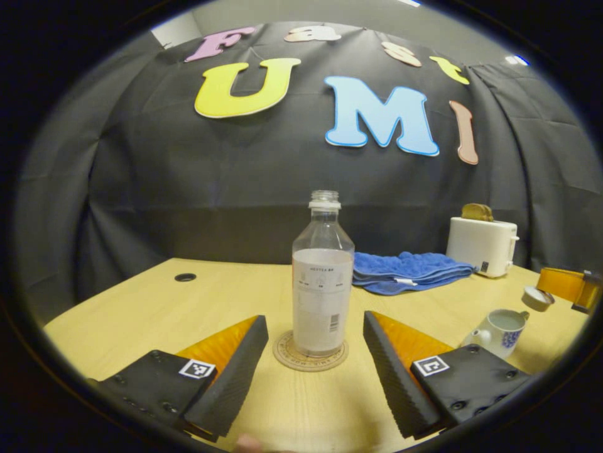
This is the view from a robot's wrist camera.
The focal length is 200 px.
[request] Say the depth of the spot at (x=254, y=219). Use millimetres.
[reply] ~538 mm
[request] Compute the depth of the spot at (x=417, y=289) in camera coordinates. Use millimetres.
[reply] ~368 mm
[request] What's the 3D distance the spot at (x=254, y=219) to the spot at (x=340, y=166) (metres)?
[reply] ~0.285 m
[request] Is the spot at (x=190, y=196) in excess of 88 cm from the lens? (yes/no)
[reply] No
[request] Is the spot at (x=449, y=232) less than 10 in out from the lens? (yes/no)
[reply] No
